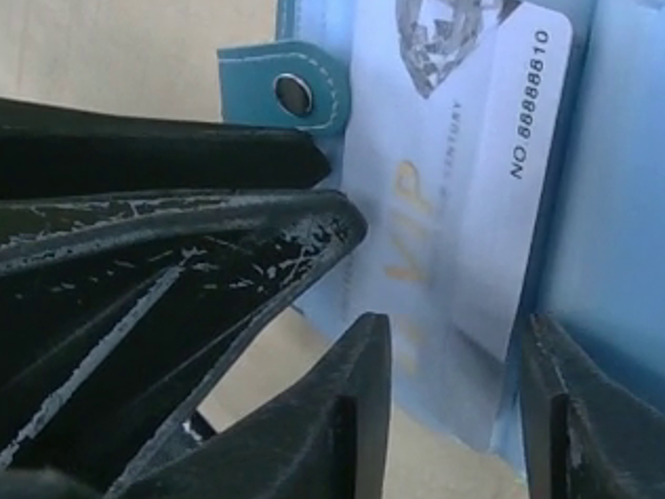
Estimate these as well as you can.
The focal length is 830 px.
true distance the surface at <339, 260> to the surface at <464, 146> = 1.5 inches.
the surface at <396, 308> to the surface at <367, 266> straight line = 0.4 inches.
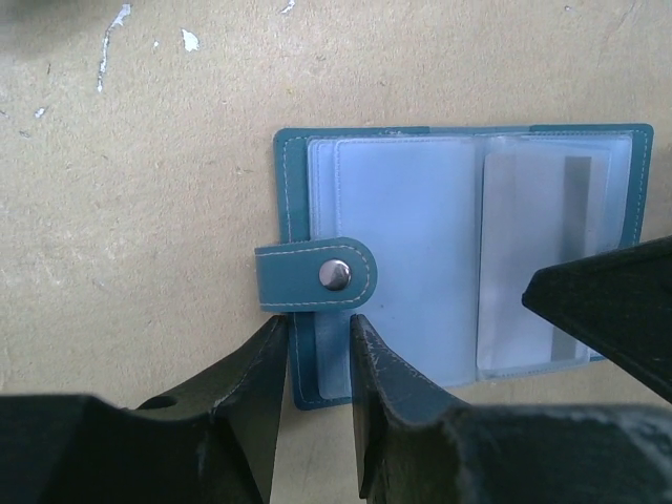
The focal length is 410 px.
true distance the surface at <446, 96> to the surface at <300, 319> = 4.1 inches.
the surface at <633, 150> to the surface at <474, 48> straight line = 3.2 inches.
